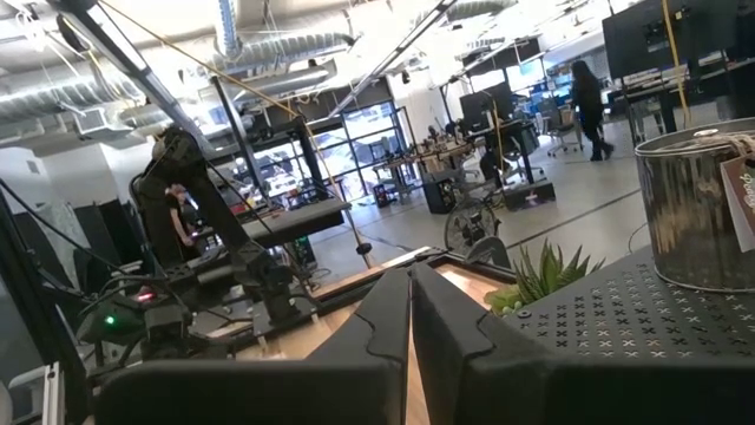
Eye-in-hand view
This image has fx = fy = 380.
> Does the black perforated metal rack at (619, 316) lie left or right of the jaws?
right
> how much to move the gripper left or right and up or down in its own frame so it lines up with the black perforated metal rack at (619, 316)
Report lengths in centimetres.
right: 14.3 / down: 8.7
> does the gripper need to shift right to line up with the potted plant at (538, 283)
yes
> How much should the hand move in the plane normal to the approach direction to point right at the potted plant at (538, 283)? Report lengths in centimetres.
right: 16.2 / down: 15.3
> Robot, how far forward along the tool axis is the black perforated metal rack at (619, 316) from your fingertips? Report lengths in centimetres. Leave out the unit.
10.4
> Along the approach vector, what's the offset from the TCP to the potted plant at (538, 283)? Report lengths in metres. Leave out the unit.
0.255
